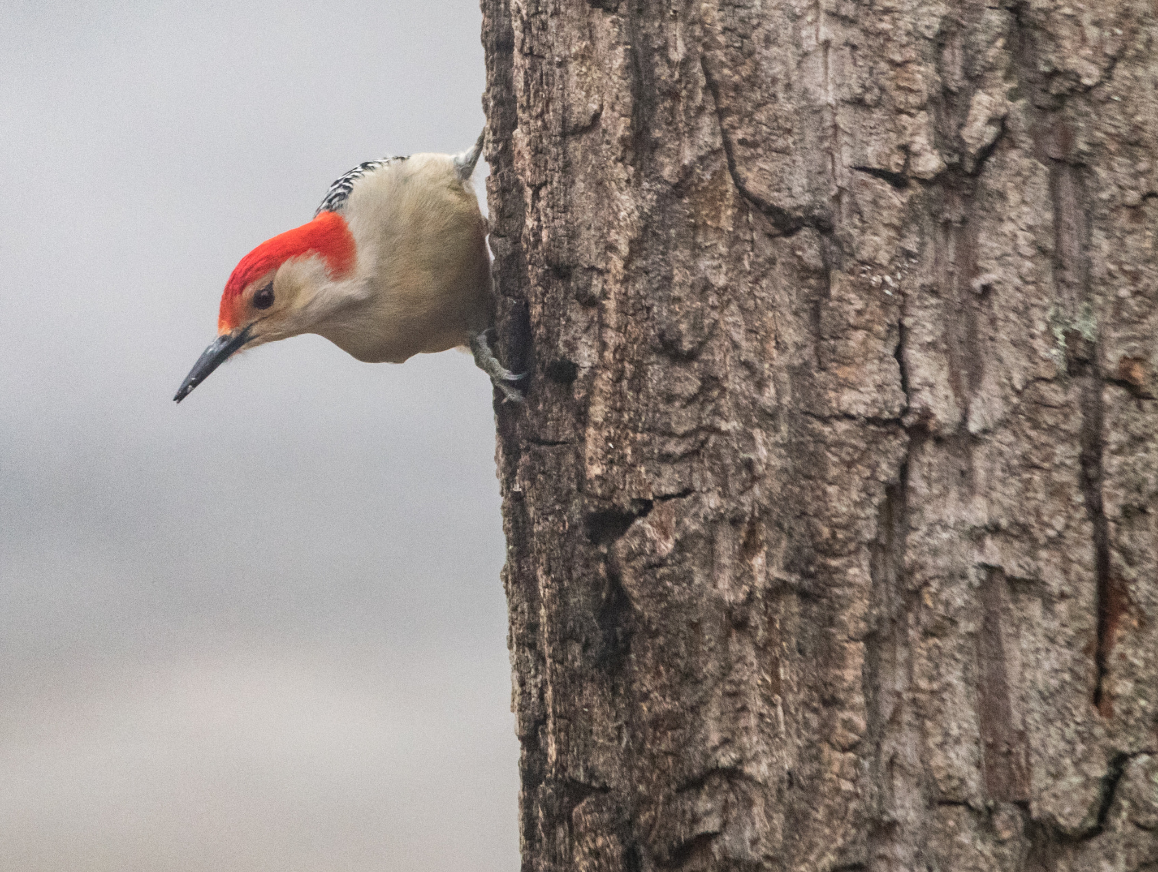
Q1. camera to the woodpecker seen at (371, 271) distance pls
Report lengths in centimeters.
A1. 41.1 centimetres.

